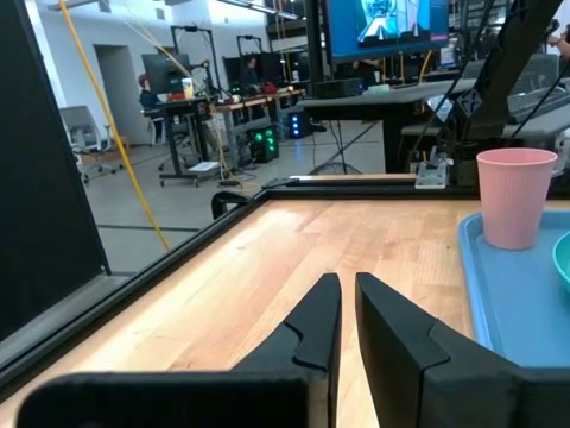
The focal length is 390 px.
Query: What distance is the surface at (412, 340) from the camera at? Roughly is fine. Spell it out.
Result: Seven centimetres
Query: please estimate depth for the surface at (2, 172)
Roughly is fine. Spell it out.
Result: Two hundred six centimetres
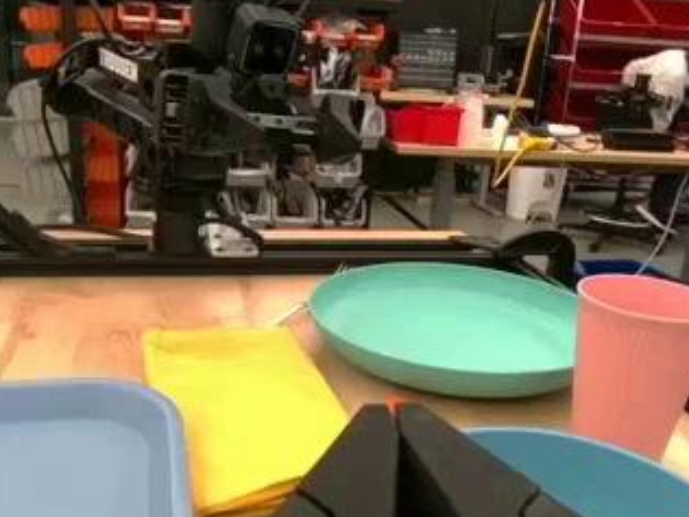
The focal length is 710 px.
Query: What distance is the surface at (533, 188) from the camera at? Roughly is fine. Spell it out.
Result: Four hundred forty-four centimetres
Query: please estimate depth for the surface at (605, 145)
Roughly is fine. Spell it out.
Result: Two hundred sixty-three centimetres
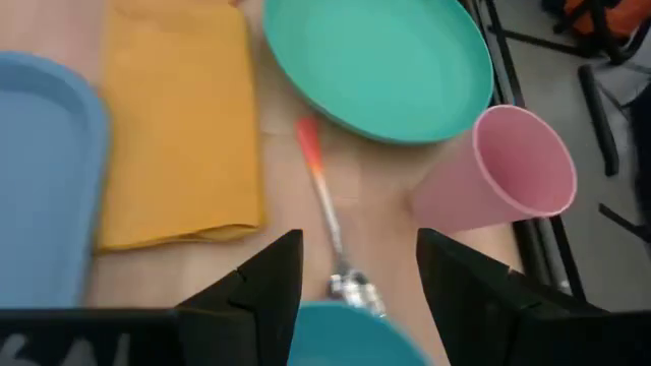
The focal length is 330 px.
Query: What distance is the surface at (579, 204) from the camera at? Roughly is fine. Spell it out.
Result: One hundred fifty-six centimetres
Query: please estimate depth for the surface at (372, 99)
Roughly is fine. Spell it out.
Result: Thirty-three centimetres
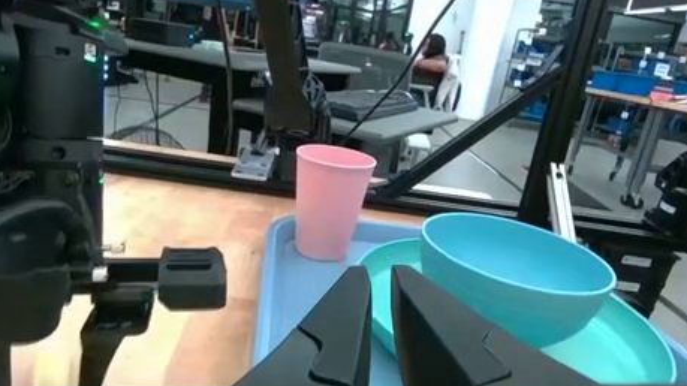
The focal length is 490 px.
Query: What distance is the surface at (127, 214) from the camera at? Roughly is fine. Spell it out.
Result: Fifty-five centimetres
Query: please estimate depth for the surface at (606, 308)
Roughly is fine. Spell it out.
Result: Forty-four centimetres
